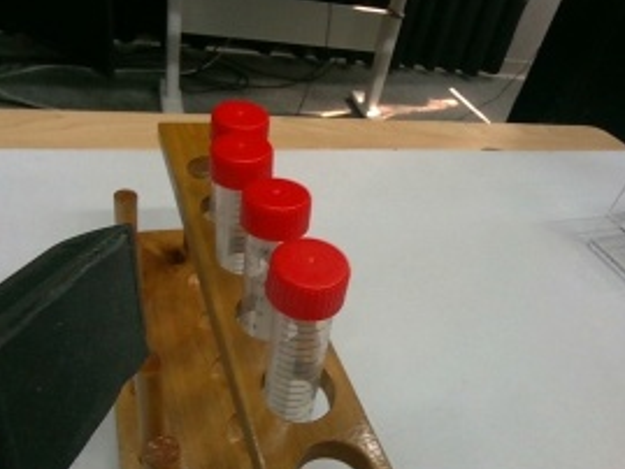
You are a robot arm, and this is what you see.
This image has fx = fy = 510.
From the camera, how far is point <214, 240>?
roughly 19.9 centimeters
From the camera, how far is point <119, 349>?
roughly 8.0 centimeters
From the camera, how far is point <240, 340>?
roughly 16.4 centimeters
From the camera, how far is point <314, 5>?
roughly 166.2 centimeters
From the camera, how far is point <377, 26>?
roughly 176.8 centimeters
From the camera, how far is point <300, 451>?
roughly 13.9 centimeters
